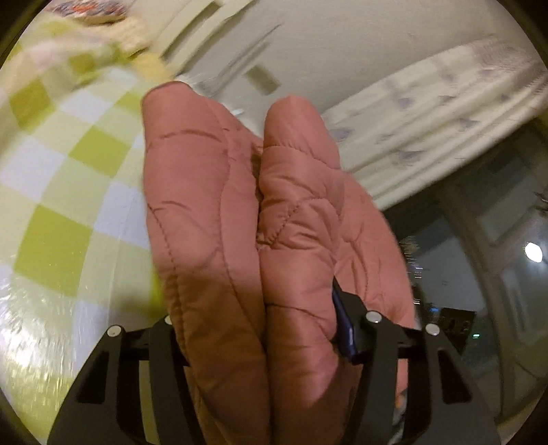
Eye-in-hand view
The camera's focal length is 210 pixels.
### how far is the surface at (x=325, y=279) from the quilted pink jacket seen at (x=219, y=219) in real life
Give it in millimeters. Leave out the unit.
51

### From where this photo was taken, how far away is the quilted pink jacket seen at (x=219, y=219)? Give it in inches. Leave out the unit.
3.5

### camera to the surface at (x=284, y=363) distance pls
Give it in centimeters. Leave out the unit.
6.6

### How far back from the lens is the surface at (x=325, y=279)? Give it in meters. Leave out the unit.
0.085

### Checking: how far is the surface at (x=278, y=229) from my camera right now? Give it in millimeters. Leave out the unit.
89

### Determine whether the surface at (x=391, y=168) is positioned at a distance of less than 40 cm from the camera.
Nope.

